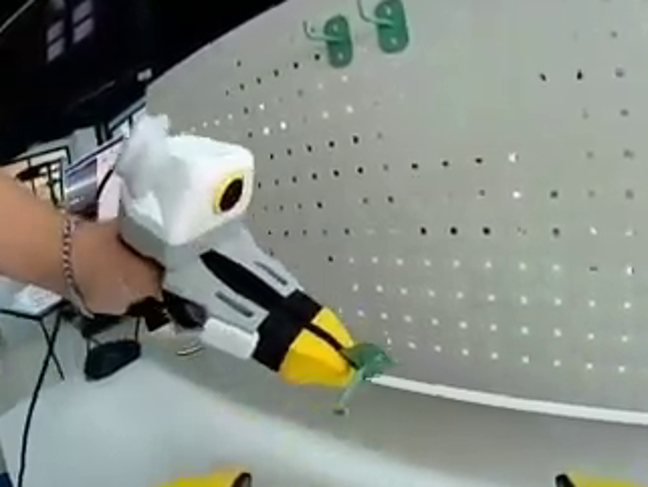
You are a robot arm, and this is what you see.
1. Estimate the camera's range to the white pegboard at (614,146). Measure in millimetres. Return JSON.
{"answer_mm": 215}
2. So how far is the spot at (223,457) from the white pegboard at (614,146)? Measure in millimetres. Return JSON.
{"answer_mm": 387}
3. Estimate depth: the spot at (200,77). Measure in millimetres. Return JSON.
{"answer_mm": 454}
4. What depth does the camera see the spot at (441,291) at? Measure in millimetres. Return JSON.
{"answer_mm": 330}
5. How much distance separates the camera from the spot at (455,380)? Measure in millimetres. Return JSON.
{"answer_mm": 347}
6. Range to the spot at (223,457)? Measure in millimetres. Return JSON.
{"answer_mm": 336}
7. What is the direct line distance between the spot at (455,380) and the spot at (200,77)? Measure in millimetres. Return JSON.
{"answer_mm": 419}
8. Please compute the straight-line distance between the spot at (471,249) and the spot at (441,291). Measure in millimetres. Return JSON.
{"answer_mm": 47}
